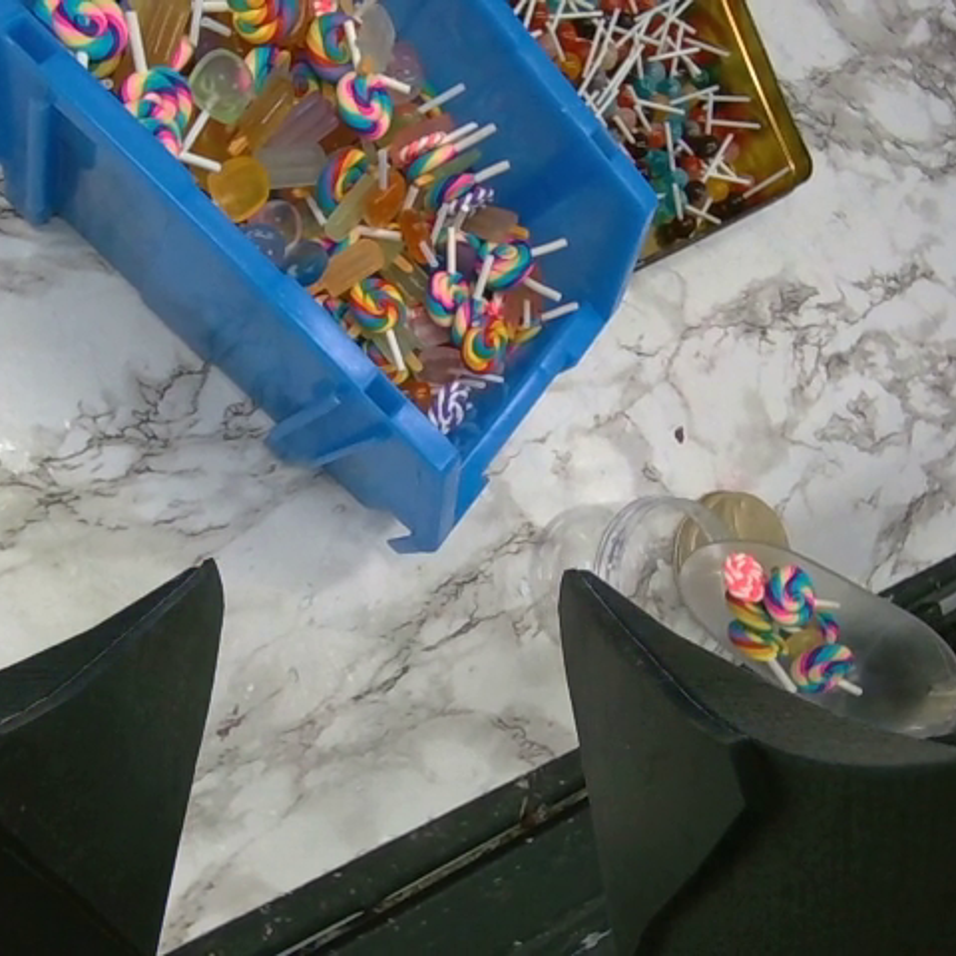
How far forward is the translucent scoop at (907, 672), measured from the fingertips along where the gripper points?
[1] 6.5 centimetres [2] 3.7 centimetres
[1] 6.5 centimetres
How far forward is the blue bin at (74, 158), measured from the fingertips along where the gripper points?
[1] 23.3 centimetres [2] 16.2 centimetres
[2] 16.2 centimetres
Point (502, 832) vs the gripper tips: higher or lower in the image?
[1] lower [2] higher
[1] lower
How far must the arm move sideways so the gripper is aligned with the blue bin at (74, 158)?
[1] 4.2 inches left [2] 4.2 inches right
[1] 4.2 inches left
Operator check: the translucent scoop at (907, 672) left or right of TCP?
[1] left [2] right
[2] right
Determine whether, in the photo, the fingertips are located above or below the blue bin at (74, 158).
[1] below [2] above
[1] below
